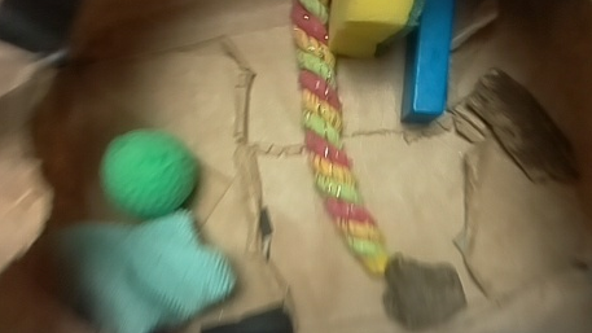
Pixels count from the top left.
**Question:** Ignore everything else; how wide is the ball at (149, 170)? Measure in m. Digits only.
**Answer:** 0.044

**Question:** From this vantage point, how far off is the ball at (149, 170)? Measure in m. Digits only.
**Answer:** 0.189

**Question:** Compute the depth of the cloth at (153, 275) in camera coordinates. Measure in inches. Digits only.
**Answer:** 7.6

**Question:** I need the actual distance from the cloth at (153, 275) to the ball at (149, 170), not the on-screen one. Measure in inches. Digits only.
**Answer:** 1.9

